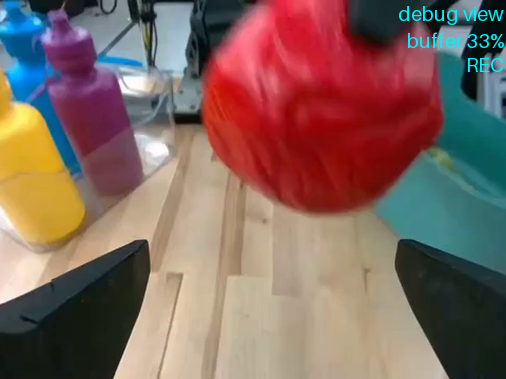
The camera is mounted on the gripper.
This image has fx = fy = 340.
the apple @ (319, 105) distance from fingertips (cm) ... 4.7
